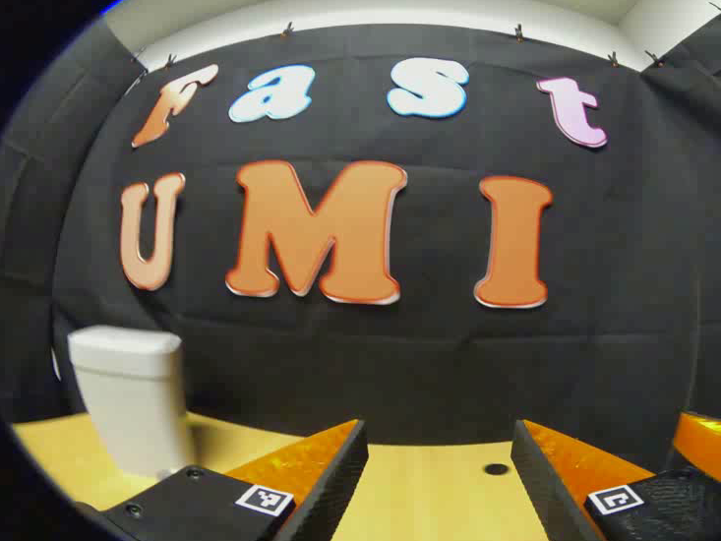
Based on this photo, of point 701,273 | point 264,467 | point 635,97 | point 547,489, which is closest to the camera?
point 547,489

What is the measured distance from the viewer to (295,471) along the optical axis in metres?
0.092

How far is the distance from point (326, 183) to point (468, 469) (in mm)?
733

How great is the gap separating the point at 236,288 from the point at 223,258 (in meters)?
0.082

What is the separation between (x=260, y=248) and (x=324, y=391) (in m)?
0.357

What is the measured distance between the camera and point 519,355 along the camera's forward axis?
57.2 centimetres

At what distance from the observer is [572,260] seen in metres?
0.575

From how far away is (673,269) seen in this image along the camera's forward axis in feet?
1.579

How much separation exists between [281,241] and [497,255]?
43.2cm

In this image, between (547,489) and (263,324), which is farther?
(263,324)

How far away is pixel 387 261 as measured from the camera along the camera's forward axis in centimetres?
60.1

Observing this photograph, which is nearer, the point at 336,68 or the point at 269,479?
the point at 269,479

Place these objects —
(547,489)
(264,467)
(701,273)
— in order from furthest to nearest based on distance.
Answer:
1. (701,273)
2. (264,467)
3. (547,489)

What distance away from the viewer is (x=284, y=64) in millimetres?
690

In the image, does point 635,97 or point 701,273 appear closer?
point 701,273

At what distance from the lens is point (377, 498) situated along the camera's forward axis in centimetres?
43.9

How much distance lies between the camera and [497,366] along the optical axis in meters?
0.576

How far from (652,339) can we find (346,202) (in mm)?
791

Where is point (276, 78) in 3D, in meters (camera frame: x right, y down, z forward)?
(-0.267, -0.582, 0.690)

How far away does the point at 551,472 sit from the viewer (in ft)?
0.236

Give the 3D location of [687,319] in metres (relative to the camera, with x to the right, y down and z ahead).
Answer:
(0.815, 0.141, 0.465)

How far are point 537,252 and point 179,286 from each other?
2.652 feet

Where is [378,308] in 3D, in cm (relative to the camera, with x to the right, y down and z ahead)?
(3.3, 8.2, 60.2)
